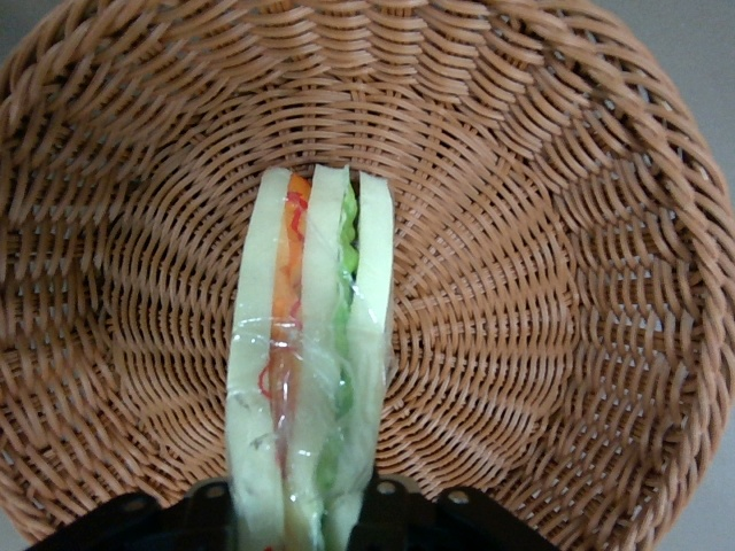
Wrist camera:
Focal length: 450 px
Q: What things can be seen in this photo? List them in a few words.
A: wrapped sandwich, woven basket, black gripper, grey surface
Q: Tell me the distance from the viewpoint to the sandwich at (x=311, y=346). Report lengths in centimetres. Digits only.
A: 12.8
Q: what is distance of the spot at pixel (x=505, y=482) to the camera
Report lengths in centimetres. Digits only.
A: 21.6
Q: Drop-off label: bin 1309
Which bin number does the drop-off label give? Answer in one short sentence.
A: The label gives bin 1309.
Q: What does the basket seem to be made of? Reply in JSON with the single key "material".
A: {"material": "woven wicker"}
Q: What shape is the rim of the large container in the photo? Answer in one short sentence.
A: The rim looks round.
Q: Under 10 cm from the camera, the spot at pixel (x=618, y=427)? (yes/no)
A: no
